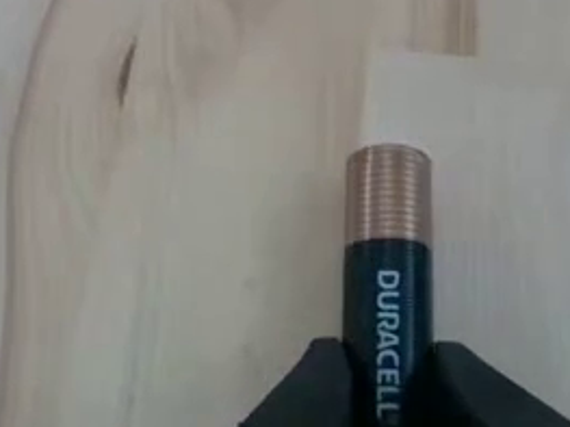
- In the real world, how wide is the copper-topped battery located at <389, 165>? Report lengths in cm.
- about 1.3 centimetres
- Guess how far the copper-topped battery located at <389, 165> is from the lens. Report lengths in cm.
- about 11.2 centimetres
